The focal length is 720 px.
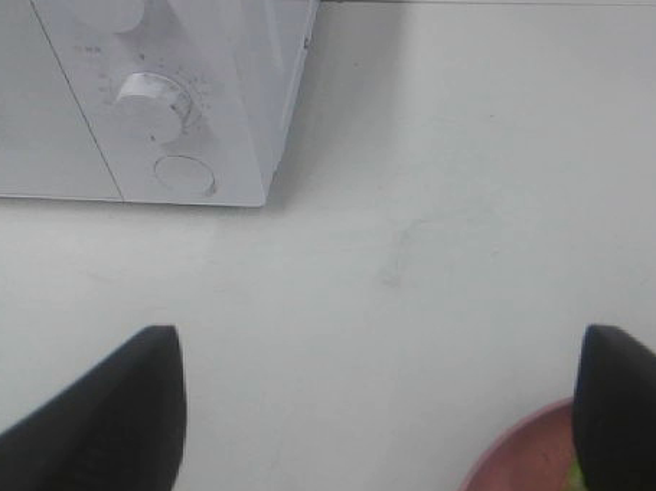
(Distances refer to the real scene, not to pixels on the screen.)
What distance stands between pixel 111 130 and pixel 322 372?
18.1 cm

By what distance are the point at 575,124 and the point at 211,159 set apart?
10.30 inches

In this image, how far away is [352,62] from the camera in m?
0.563

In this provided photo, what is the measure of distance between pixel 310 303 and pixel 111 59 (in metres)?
0.174

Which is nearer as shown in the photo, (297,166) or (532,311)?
(532,311)

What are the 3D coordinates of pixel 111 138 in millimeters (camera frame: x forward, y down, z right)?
(422, -62, -124)

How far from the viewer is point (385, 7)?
0.604 metres

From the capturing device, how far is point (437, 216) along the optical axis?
0.463 meters

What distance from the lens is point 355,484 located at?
1.203 feet

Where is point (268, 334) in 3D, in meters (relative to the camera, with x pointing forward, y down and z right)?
(0.422, 0.051, -0.034)

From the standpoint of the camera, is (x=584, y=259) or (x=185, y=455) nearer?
(x=185, y=455)

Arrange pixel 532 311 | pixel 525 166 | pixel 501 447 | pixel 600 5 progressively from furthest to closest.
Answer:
pixel 600 5 → pixel 525 166 → pixel 532 311 → pixel 501 447

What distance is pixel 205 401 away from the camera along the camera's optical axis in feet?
1.316

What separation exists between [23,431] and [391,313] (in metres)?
0.344

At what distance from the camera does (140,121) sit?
382 mm

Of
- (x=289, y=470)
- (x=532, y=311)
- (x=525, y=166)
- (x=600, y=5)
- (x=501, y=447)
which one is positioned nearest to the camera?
(x=501, y=447)

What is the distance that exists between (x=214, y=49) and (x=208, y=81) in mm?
22

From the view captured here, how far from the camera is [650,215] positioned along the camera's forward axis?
1.479ft

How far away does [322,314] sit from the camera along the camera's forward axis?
0.427 metres

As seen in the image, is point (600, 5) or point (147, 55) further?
point (600, 5)

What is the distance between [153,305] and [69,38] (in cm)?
16.1

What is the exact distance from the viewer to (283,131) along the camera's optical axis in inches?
18.82

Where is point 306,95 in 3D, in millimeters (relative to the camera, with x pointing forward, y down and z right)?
(543, -114, -17)
